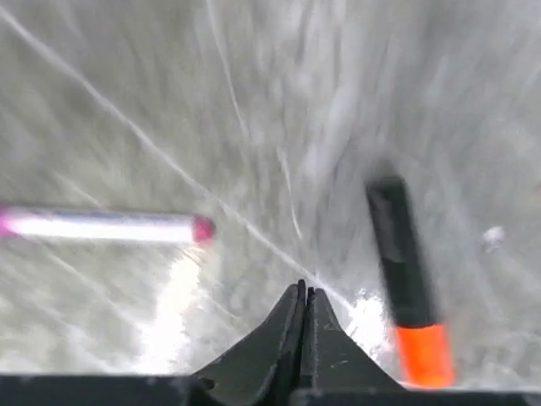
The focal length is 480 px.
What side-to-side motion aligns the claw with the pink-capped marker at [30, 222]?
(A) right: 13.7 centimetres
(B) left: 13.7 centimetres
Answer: B
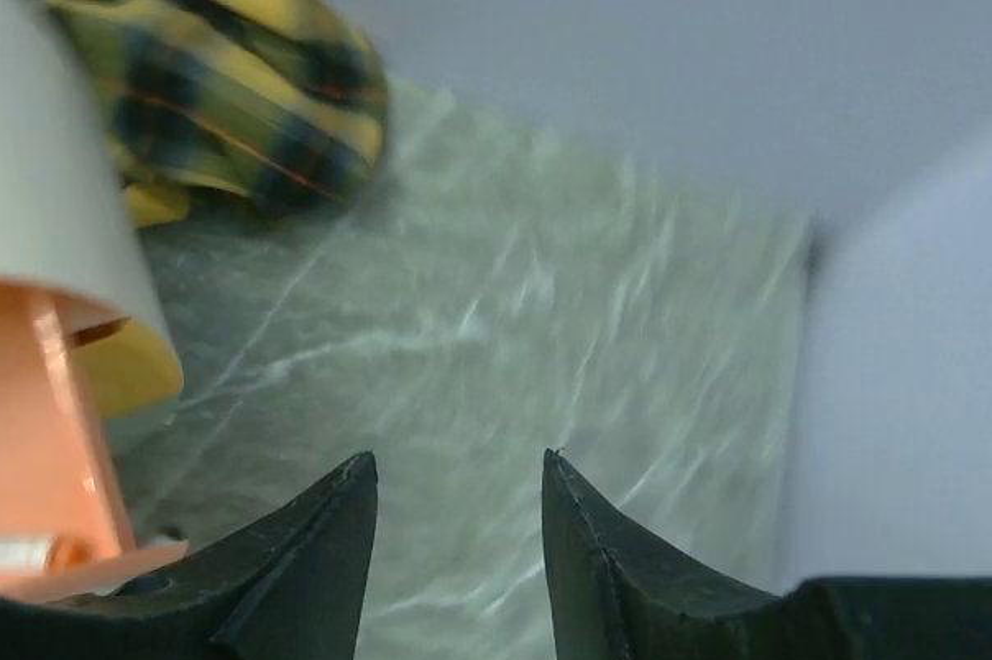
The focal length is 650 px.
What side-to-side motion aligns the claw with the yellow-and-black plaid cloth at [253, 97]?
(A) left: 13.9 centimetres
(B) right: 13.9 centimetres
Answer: A
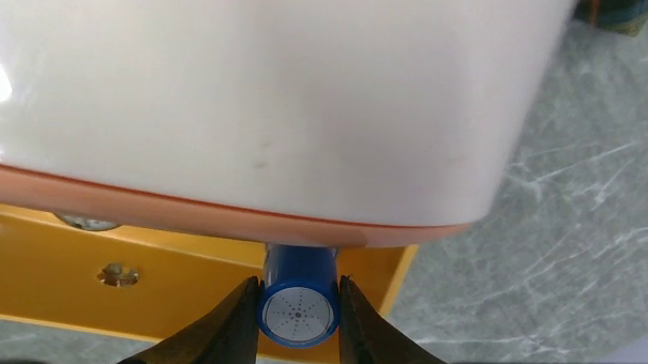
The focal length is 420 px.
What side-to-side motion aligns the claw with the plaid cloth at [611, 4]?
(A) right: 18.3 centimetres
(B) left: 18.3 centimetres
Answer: A
